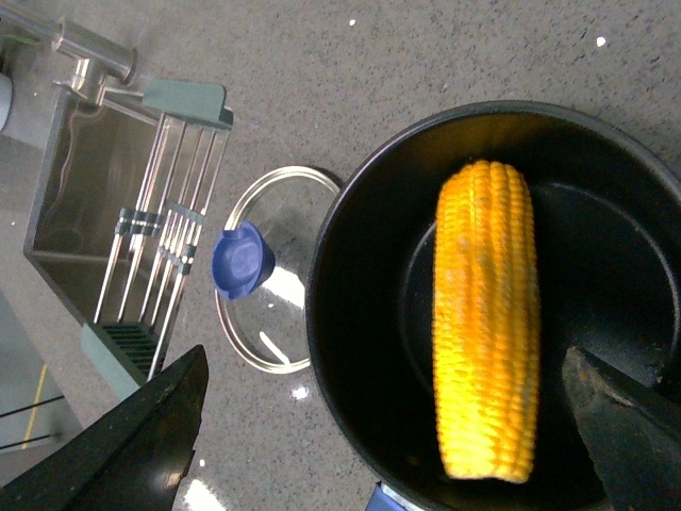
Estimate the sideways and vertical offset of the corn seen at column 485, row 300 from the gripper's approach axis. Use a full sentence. The gripper should go 6.0 cm to the right and 4.6 cm down.
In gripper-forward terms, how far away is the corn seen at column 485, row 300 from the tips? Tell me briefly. 8.8 cm ahead.
